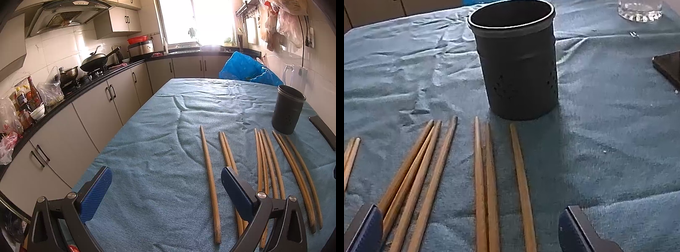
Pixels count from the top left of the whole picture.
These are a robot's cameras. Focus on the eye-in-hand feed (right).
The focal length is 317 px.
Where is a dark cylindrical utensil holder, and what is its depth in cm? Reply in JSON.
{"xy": [519, 59], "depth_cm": 26.8}
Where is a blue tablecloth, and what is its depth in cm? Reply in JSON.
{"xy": [655, 182], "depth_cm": 21.5}
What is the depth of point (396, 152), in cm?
31.2
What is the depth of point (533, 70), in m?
0.277
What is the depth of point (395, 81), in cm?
43.2
